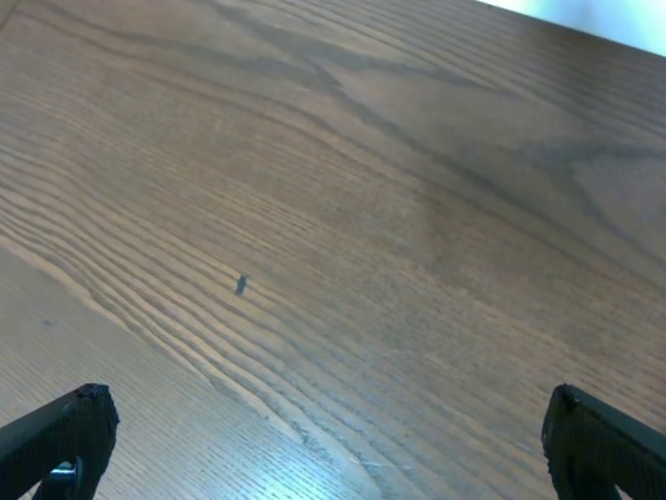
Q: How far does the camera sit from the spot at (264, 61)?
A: 14.9 inches
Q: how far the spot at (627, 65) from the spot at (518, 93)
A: 3.0 inches
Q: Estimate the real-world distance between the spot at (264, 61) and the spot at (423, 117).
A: 5.7 inches
